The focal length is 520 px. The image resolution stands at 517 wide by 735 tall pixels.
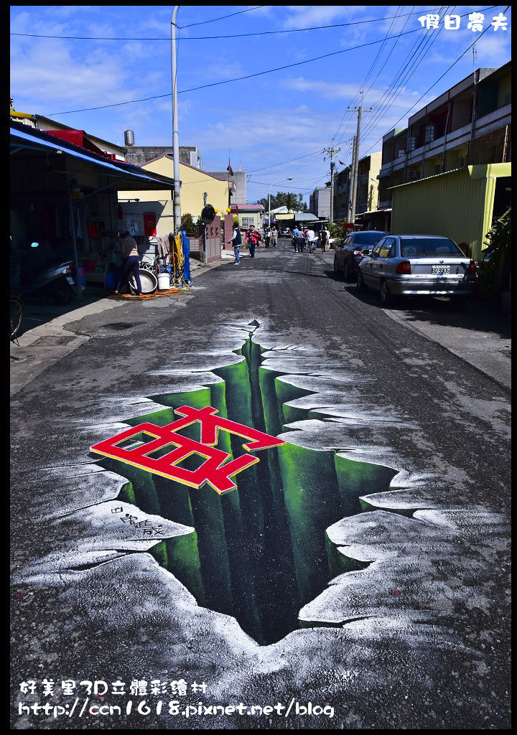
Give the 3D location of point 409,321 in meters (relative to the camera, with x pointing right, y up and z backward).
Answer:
(3.19, 0.96, -10.96)

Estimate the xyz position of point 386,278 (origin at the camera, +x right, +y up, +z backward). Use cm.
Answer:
(309, 216, -1252)

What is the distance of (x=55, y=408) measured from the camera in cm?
600

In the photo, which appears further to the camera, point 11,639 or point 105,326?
point 105,326

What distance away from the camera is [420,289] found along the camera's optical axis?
38.7 feet

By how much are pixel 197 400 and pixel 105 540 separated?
9.35ft

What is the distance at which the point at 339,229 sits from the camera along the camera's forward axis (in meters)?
54.6

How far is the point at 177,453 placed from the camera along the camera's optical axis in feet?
15.6

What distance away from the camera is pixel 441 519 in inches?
146

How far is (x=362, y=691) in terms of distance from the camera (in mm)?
2314

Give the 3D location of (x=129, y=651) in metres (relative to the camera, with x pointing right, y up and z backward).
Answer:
(-0.63, -1.40, -2.55)

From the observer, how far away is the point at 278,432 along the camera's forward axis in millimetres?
5277

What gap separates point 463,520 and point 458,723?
1.68 meters

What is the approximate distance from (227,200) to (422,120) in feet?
60.6

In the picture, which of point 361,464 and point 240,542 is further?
point 361,464

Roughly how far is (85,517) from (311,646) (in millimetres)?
1941

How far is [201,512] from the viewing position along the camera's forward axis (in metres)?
3.79

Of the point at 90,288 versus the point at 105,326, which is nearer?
the point at 105,326

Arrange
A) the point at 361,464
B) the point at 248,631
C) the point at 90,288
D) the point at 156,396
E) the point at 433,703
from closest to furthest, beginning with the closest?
1. the point at 433,703
2. the point at 248,631
3. the point at 361,464
4. the point at 156,396
5. the point at 90,288

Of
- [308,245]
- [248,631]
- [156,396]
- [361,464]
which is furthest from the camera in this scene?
[308,245]

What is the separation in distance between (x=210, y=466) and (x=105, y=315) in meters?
8.36

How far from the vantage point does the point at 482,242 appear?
44.6 ft

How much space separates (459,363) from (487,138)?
12439 millimetres
